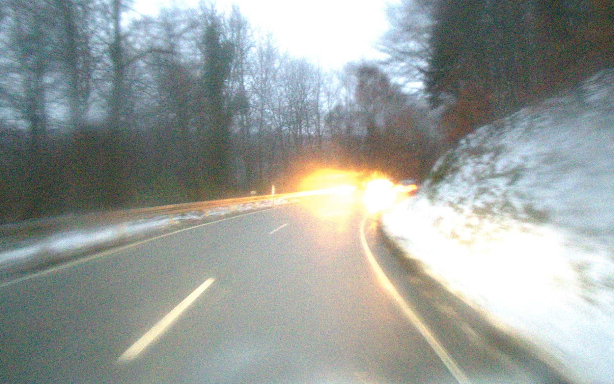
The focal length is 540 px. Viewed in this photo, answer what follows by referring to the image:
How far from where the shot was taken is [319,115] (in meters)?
61.8

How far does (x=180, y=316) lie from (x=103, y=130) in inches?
719

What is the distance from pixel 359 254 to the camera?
39.7 feet

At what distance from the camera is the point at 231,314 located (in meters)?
6.43

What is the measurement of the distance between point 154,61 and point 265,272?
51.7ft

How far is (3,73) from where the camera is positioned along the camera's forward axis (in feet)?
62.4

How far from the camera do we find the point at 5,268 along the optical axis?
9027 millimetres

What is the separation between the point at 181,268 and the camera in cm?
972

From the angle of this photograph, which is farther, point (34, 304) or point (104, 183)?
point (104, 183)

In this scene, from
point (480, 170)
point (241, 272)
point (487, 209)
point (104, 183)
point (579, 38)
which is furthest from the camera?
point (104, 183)

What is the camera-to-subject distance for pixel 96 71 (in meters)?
22.7

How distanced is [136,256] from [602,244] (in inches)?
337

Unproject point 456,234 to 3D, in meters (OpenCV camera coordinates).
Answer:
(3.79, 1.02, 13.82)

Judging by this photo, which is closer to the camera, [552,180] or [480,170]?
[552,180]

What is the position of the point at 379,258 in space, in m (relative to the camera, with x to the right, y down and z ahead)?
(1.49, 1.32, 11.28)

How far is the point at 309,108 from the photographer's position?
203 feet

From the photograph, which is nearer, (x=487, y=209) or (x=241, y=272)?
(x=241, y=272)

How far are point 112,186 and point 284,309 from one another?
61.8 ft

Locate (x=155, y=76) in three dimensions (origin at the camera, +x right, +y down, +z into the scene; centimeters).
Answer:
(-605, -438, 2174)

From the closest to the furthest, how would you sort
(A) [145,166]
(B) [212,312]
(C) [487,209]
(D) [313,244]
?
(B) [212,312] → (C) [487,209] → (D) [313,244] → (A) [145,166]

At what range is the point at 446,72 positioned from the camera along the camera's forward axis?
2464cm

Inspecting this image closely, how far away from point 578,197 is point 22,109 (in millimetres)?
18382

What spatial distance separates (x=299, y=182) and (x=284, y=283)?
45.3 metres
